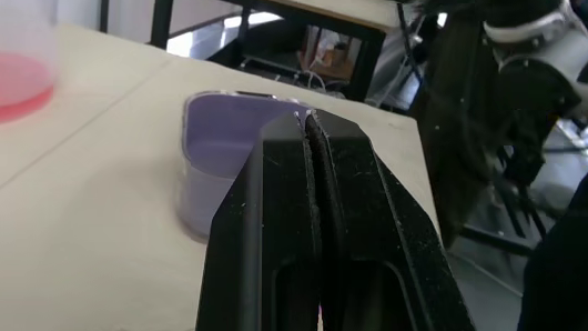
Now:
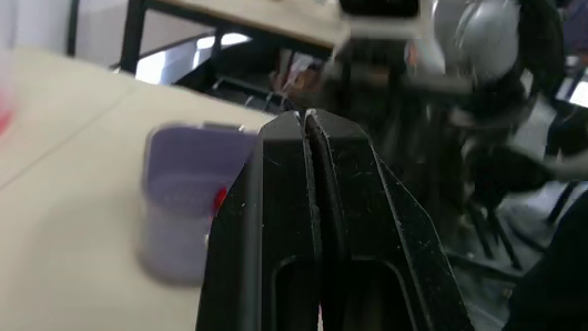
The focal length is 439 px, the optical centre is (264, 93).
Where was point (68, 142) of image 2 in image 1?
[107, 112]
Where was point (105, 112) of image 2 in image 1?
[141, 85]
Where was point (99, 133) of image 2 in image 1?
[136, 104]
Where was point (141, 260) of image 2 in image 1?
[181, 218]
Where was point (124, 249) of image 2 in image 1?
[165, 208]
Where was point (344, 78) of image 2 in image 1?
moved
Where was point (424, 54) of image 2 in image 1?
moved
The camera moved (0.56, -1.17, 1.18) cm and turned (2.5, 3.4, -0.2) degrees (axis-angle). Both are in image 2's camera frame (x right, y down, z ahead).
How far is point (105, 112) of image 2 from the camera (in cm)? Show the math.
Match in image 1: (141, 85)
Lens distortion: small
With the camera's turn undone = (141, 85) rotated by (-2.5, -3.4, 0.2) degrees = (112, 104)
Disparity in y = 104 − 112 = -8 px, too small to triangulate
Depth by eye ≈ 57.8 cm
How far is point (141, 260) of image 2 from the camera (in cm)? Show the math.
Match in image 1: (181, 218)
Lens distortion: small
With the camera's turn undone = (181, 218) rotated by (-2.5, -3.4, 0.2) degrees = (152, 240)
Disparity in y = 240 − 260 = -20 px
Pixels from centre = 240 − 93 = 147 px
Depth = (focal length × move down − pixels from centre × move ahead) ÷ disparity = (439 × (-1.17) − 147 × 1.18) ÷ (-20) = (-513.63 − 173.46) ÷ (-20) = -687.09 ÷ (-20) = 34.4 cm
